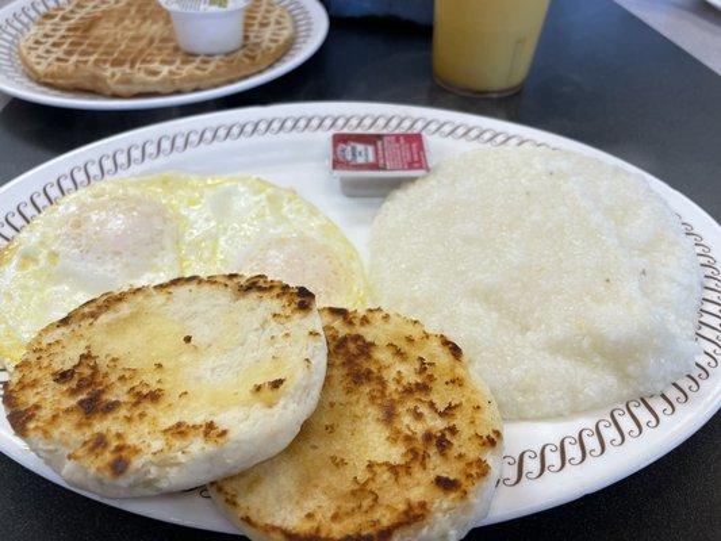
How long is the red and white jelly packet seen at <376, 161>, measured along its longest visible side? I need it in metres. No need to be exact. 0.04 metres
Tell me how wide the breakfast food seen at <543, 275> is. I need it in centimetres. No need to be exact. 14 centimetres
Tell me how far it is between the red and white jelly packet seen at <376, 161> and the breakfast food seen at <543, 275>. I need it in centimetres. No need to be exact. 11 centimetres
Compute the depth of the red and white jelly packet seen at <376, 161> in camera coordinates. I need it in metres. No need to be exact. 0.47 metres
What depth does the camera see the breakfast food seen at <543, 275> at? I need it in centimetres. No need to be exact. 41 centimetres
